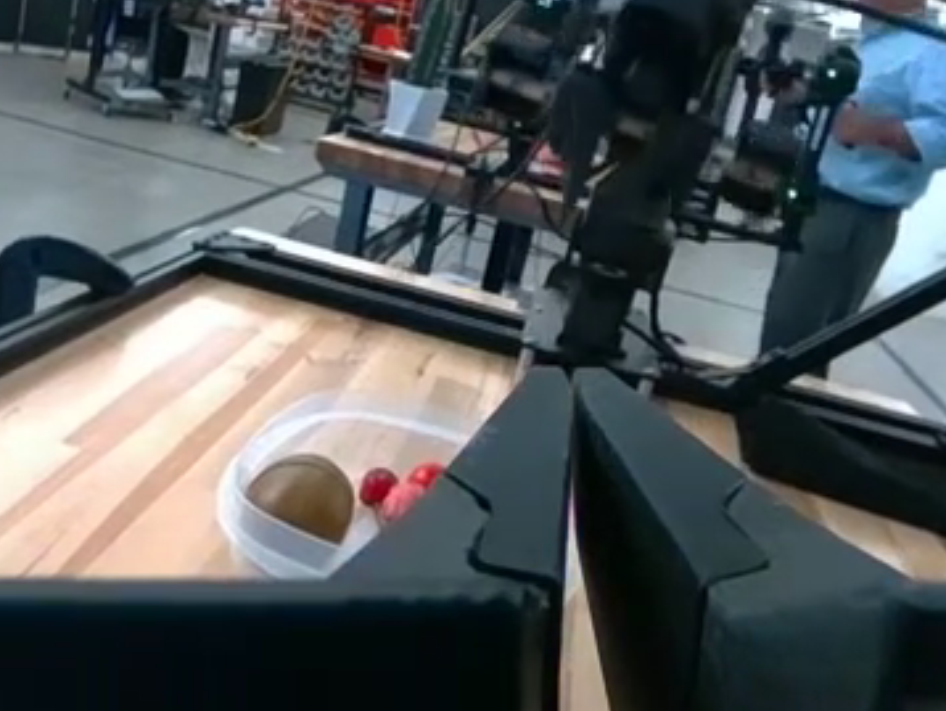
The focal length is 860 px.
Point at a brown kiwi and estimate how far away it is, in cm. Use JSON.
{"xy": [302, 490], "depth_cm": 39.7}
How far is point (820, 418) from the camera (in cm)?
73.4
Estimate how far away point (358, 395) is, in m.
0.60
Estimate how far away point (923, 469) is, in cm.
66.6
